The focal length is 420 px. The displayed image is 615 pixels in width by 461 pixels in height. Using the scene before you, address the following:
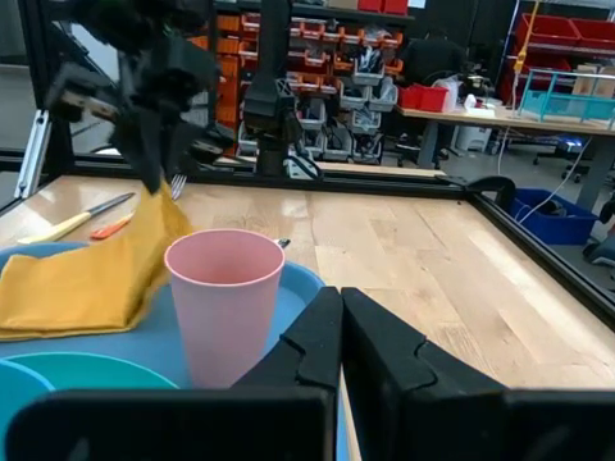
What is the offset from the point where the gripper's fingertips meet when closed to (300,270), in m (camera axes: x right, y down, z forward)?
(-0.016, 0.023, 0.318)

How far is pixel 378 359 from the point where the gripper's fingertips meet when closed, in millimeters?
43

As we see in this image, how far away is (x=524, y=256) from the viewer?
589 millimetres

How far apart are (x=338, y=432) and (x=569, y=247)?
3.03 meters

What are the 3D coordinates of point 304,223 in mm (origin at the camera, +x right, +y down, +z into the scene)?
(-5, -10, 611)

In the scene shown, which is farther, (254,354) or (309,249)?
(309,249)

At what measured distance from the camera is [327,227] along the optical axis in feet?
2.00

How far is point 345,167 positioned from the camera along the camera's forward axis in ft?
2.87

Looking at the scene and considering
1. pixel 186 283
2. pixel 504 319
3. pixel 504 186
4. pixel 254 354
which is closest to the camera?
pixel 186 283

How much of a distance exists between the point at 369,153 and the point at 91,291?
2.36 meters

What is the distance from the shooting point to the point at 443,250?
58.0 cm

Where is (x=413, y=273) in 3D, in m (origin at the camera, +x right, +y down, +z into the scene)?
(0.130, 0.053, 0.512)

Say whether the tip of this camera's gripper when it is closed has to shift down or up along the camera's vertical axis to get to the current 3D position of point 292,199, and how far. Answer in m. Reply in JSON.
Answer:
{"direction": "up", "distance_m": 0.072}

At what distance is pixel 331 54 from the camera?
232.2 centimetres

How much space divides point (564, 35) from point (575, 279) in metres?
4.02

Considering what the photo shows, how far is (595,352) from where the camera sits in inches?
15.99

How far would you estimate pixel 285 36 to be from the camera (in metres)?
0.64

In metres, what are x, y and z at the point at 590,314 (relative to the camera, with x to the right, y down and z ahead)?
(0.317, 0.094, 0.468)

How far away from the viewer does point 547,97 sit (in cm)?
256.5

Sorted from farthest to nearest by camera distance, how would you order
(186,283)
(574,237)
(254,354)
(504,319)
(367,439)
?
(574,237), (504,319), (254,354), (186,283), (367,439)

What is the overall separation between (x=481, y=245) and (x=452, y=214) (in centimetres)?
11.2

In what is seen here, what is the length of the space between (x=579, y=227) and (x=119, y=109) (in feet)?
10.19

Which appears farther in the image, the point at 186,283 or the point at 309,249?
the point at 309,249

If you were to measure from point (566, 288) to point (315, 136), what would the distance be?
2115 millimetres

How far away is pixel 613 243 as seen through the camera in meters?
1.81

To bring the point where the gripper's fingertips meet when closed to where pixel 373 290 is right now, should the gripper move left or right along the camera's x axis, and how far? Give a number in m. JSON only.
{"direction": "right", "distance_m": 0.066}
